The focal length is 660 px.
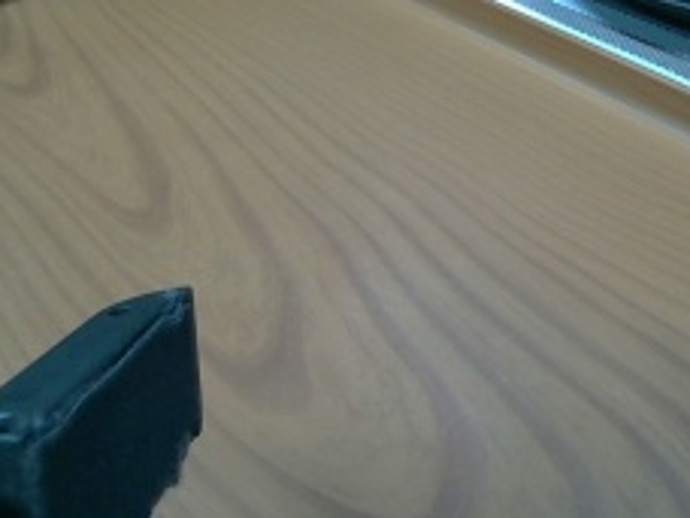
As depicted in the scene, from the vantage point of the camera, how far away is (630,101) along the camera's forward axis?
8.05 inches

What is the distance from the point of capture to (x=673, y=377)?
5.54 inches

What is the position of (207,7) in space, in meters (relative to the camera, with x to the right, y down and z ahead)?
(-0.058, -0.107, 0.290)

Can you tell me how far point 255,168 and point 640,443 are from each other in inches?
5.44

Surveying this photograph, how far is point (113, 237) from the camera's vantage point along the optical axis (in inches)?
7.91

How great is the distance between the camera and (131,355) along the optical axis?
0.238 ft

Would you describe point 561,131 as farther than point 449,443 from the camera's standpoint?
Yes

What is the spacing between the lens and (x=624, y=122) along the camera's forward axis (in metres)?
0.20

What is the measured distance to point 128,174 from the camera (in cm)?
22.0

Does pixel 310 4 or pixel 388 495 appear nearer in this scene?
pixel 388 495

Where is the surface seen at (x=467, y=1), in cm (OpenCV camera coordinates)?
(4.8, -9.9, 25.0)

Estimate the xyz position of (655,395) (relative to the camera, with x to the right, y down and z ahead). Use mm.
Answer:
(69, 30, 139)

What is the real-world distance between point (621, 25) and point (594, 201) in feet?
0.34

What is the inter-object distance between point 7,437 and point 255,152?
167 millimetres

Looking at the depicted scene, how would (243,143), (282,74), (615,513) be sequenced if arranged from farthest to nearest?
(282,74) → (243,143) → (615,513)

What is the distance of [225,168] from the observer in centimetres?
21.5

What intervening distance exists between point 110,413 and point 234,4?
253mm

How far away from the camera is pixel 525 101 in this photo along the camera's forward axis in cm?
21.5

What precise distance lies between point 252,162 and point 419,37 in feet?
0.28

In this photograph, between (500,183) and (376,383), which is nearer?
(376,383)

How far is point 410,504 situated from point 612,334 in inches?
2.46

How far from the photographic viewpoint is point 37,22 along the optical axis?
0.987 ft

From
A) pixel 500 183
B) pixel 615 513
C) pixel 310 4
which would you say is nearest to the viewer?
pixel 615 513
